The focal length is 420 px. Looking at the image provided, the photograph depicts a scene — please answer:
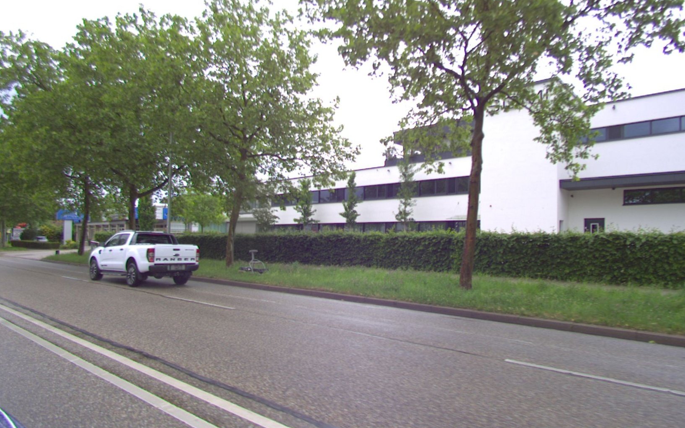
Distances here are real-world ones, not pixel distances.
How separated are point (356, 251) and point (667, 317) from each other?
12958 mm

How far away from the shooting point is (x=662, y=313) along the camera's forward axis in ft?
26.0

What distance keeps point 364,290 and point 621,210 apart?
822 inches

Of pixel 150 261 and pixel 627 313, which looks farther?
pixel 150 261

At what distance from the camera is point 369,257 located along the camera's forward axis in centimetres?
1876

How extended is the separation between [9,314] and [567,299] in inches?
458

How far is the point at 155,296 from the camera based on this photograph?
1120 cm

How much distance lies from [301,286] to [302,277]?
93 cm

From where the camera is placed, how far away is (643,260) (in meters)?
12.1

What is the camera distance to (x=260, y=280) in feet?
47.9

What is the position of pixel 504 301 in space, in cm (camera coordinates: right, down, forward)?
(373, 195, 948)

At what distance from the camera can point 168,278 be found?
495 inches

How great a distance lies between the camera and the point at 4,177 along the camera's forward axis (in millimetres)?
26121

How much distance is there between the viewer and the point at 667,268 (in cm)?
1175

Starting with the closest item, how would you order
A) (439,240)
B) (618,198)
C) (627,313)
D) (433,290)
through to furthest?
(627,313)
(433,290)
(439,240)
(618,198)

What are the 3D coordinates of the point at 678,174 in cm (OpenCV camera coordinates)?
(1747, -202, 2149)

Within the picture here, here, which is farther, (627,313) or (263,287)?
(263,287)

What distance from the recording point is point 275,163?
2080 centimetres

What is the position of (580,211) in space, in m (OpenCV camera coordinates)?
(15.12, -0.14, 26.34)

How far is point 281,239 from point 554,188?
54.4 ft

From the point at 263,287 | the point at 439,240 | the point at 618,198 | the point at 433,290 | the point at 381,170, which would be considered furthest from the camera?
the point at 381,170

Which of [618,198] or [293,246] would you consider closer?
[293,246]

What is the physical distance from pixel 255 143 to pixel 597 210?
21.0m
